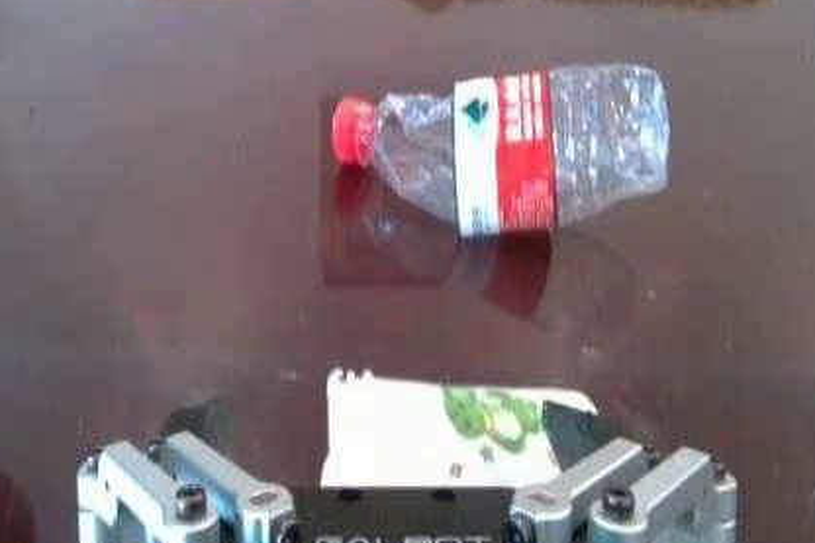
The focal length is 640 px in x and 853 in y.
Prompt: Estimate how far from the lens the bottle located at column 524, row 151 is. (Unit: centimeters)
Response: about 37.4 cm

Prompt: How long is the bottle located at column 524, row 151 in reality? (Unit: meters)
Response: about 0.173 m

